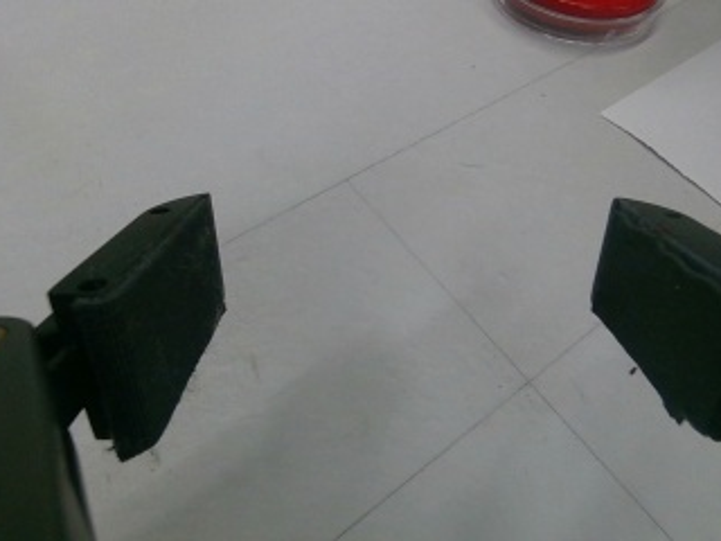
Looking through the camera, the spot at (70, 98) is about 19.8 cm away.
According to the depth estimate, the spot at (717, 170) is 18.1 cm from the camera.
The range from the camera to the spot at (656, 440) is 13.0 cm.
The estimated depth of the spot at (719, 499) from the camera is 12.2 cm.
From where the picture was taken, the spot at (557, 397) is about 13.6 cm away.
